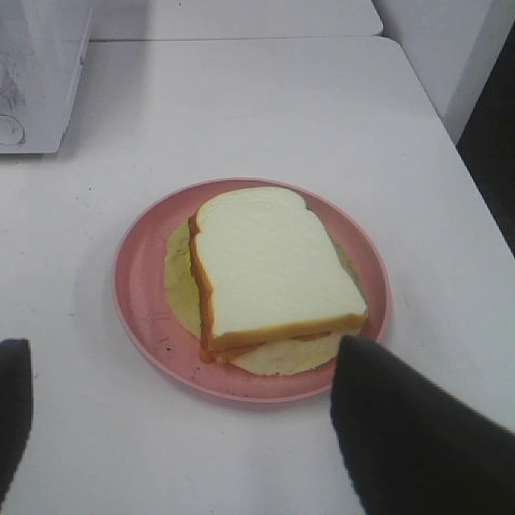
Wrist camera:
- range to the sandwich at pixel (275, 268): 14.8 inches
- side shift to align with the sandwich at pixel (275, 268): 2.8 inches to the right
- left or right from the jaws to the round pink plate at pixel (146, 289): left
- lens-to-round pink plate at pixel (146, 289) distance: 16.6 inches
